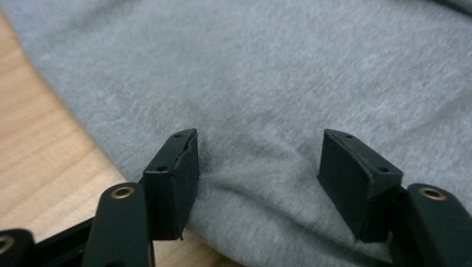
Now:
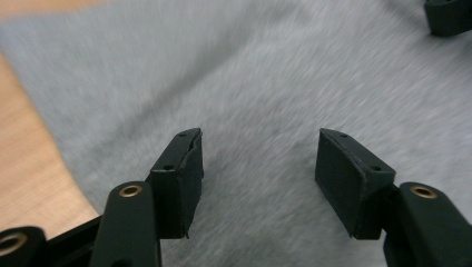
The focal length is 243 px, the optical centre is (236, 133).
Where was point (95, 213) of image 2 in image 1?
[97, 158]
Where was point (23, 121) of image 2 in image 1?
[21, 74]
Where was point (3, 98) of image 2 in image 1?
out of view
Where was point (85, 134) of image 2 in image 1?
[85, 86]
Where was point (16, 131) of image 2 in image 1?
[13, 83]
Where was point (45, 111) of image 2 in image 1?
[43, 65]
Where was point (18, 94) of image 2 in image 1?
[13, 48]
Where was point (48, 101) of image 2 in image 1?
[46, 56]
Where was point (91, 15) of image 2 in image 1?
out of view
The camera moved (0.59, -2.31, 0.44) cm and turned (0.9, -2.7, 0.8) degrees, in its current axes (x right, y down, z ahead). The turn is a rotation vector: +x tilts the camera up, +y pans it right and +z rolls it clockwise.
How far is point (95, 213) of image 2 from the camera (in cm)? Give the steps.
Match in image 1: (97, 158)
Lens distortion: small
Without the rotation = (97, 158) rotated by (-0.9, 2.7, -0.8) degrees = (112, 163)
Parallax in y = 163 - 213 = -50 px
Pixels from centre = 163 - 133 = 30 px
Depth = (focal length × move down - pixels from centre × move ahead) / parallax = (243 × (-2.31) - 30 × 0.44) / (-50) = (-561.33 - 13.2) / (-50) = -574.53 / (-50) = 11.5 cm
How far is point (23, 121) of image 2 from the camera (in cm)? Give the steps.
Match in image 1: (21, 74)
Lens distortion: small
Without the rotation = (21, 74) rotated by (-0.9, 2.7, -0.8) degrees = (41, 83)
Parallax in y = 83 - 121 = -38 px
Pixels from centre = 83 - 133 = -50 px
Depth = (focal length × move down - pixels from centre × move ahead) / parallax = (243 × (-2.31) - (-50) × 0.44) / (-38) = (-561.33 - (-22)) / (-38) = -539.33 / (-38) = 14.2 cm
